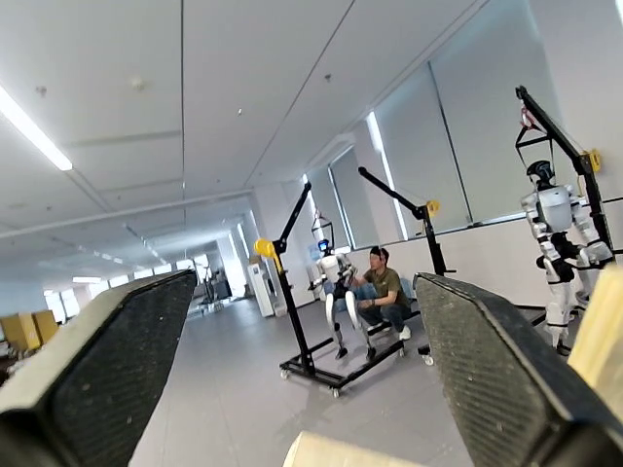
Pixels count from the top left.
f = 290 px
### Of the point at (x=159, y=343) and the point at (x=537, y=179), which one is farther from the camera?
The point at (x=537, y=179).

### From the camera, how far is the point at (x=524, y=206)? In metres, please.
1.70 m.

### Relative to the point at (x=472, y=445), how far back does the point at (x=153, y=86) sit? In metres, please.
2.08 m.

### Tell me which of the point at (x=533, y=443) and the point at (x=73, y=47) sits nearer to the lens.
The point at (x=533, y=443).

### Judging from the image, how far is the point at (x=159, y=343) from the point at (x=153, y=86)? In metres, please.
2.66 m.

### Quick check: how far is the point at (x=73, y=47) from the point at (x=524, y=206)? In metres, please.
2.69 m.

